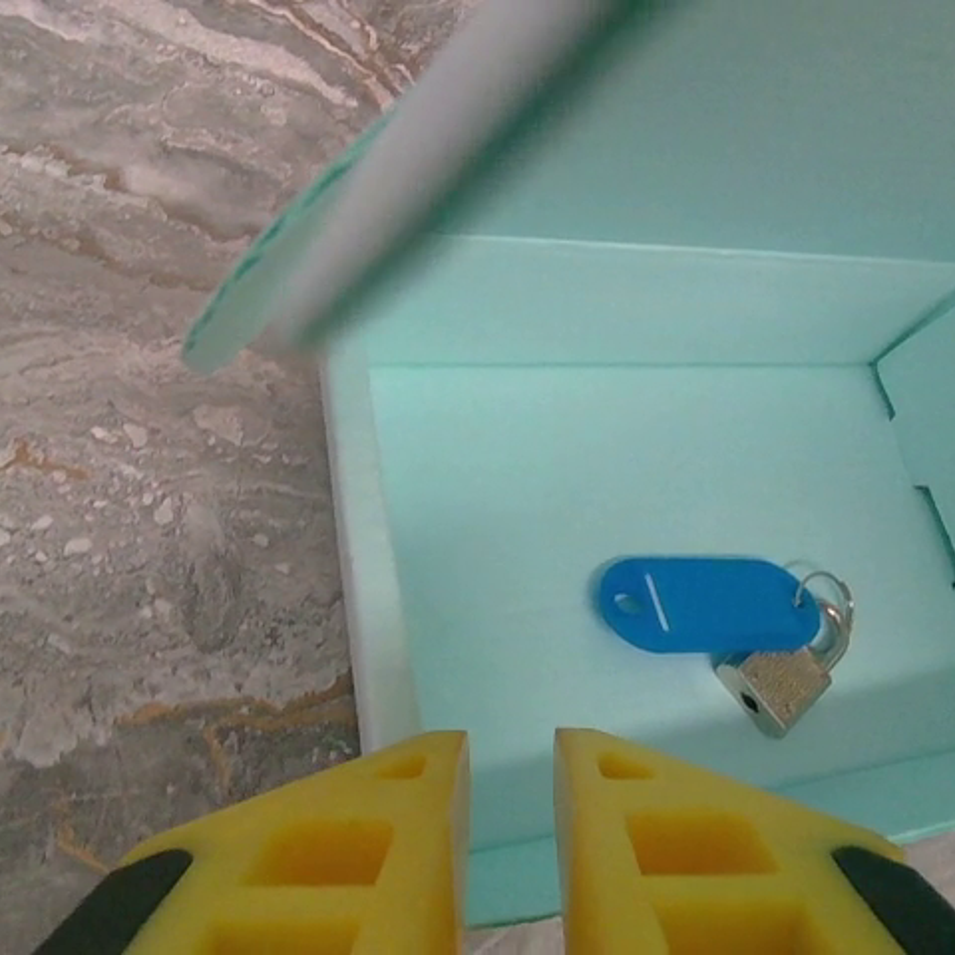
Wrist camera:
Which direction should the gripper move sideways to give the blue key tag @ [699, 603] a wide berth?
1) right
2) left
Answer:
2
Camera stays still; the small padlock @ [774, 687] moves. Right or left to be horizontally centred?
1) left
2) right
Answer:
1
